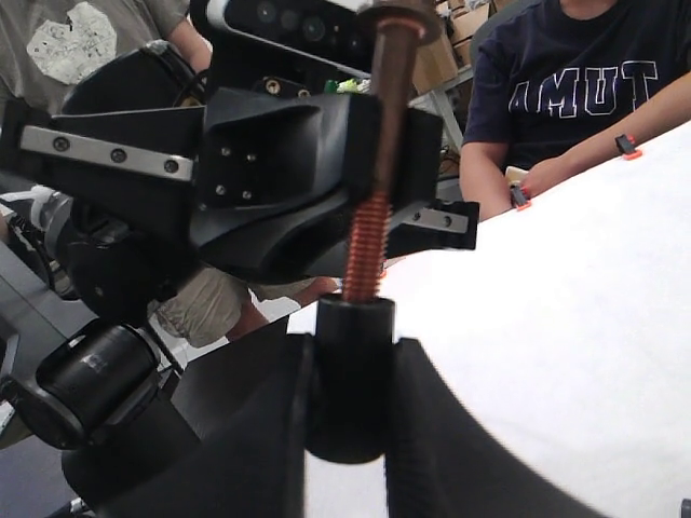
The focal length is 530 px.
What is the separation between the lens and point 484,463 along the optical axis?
0.070 meters

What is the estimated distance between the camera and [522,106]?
98.0 centimetres

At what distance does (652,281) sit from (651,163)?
21.4 centimetres

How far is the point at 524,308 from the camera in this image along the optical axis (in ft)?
1.516

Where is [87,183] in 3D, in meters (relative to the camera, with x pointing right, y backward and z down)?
(-0.077, -0.159, -0.016)

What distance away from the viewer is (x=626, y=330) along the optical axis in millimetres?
379

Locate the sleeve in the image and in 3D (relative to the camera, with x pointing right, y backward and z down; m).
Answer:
(348, 366), at (0.000, -0.107, 0.026)

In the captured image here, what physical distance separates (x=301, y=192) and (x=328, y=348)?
38mm

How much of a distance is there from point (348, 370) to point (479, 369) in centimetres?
34.0

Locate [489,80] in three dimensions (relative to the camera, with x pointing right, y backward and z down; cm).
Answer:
(27.1, -101.5, -29.8)

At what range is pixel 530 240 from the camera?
55.6 cm

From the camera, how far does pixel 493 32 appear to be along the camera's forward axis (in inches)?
39.98

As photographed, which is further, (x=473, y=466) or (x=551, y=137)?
(x=551, y=137)

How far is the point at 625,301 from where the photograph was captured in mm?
405

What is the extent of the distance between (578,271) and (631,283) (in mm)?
52

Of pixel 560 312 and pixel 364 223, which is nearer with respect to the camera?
pixel 364 223

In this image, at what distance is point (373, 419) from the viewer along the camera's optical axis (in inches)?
4.24

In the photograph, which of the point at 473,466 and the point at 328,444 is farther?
the point at 328,444
